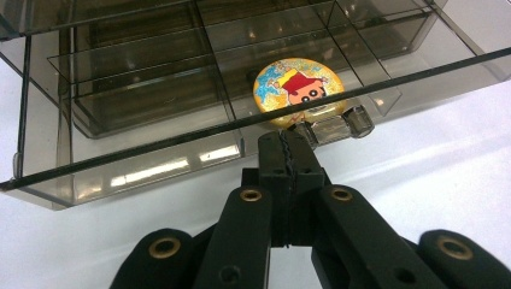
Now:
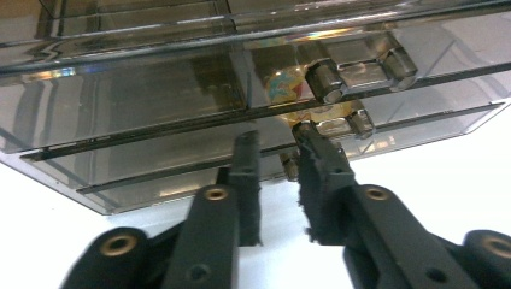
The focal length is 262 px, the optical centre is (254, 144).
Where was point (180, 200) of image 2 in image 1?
[159, 122]
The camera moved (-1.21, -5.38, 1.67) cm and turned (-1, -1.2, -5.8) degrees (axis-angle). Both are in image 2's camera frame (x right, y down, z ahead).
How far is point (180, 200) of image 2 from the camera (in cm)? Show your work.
In image 1: (159, 122)
Lens distortion: small
Without the rotation = (159, 122) rotated by (1, 1.2, 5.8) degrees = (168, 108)
Disparity in y = 108 − 200 = -92 px
Pixels from centre = 108 − 144 = -36 px
Depth = (focal length × move down − pixels from centre × move ahead) / disparity = (262 × (-5.38) − (-36) × 1.67) / (-92) = (-1409.56 − (-60.12)) / (-92) = -1349.44 / (-92) = 14.7 cm
